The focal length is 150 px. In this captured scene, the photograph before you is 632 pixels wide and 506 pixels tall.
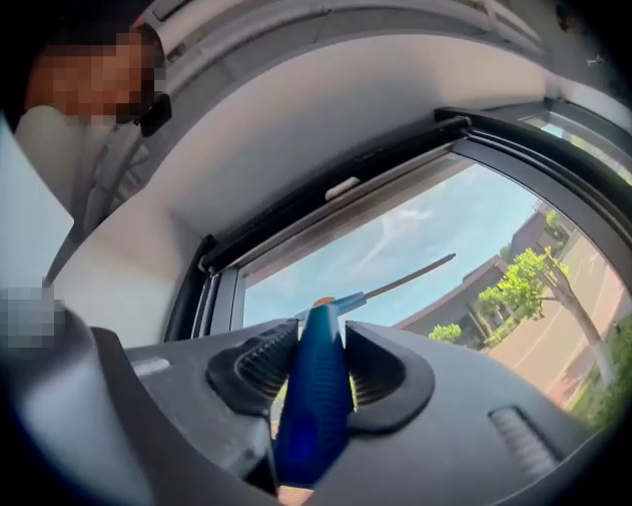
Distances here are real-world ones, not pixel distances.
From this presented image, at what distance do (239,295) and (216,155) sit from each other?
0.364 meters

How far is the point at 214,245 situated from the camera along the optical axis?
0.439 m

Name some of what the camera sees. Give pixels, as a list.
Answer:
- blue handle (314, 396)
- blade (409, 276)

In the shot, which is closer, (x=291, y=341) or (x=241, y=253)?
(x=291, y=341)

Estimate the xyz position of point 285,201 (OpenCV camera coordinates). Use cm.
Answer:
(-6.3, -10.6, 30.2)

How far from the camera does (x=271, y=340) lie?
6.9cm

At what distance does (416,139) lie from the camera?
0.751ft

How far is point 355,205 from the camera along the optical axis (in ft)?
1.206

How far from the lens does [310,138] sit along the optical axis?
1.017 ft

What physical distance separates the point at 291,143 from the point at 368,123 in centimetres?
20.1

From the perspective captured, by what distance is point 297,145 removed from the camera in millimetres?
317

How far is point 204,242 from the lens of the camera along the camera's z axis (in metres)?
0.415

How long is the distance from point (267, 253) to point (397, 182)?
39.6 centimetres

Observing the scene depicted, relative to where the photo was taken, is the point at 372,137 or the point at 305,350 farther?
the point at 372,137

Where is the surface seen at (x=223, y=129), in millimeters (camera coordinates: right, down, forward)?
(-213, -279, 256)

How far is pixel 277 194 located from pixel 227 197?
0.141 metres

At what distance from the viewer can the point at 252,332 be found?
70 millimetres

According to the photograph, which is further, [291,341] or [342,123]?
[342,123]
